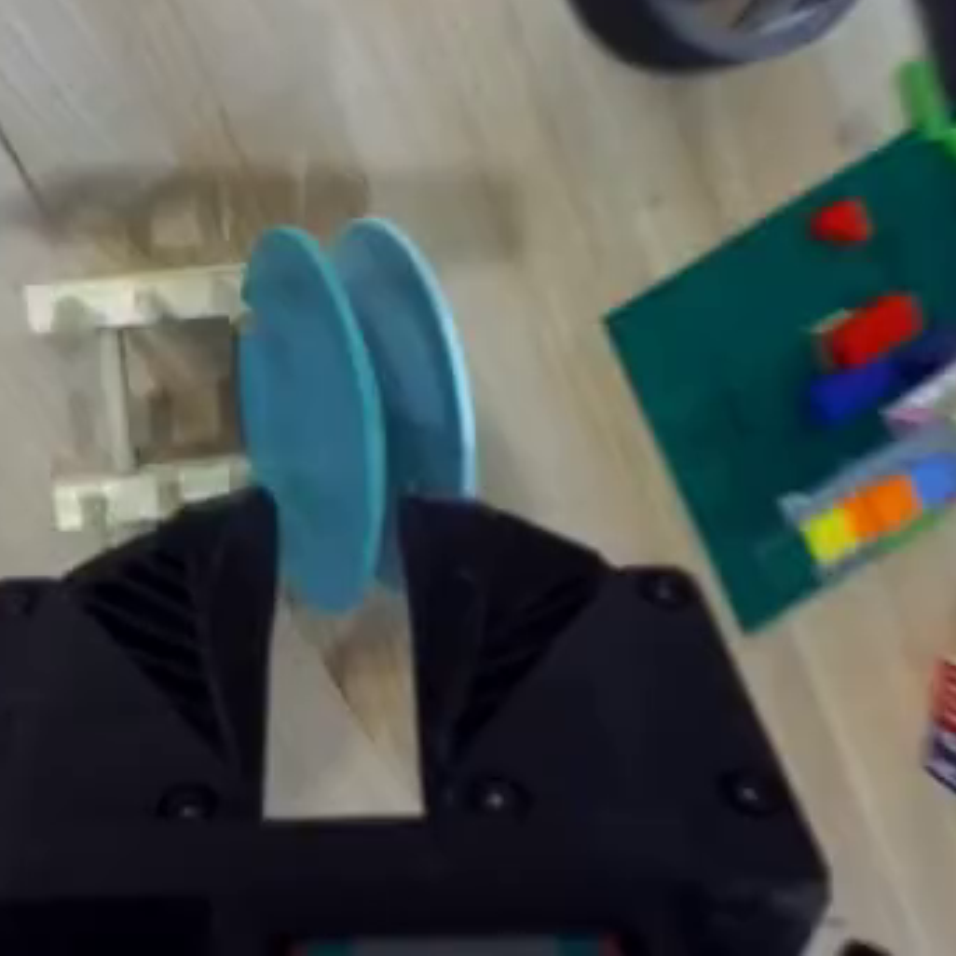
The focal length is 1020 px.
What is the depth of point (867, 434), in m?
0.424
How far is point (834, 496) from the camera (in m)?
0.354
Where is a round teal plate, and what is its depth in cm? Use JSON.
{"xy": [308, 395], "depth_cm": 29.5}
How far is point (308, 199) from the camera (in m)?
0.352
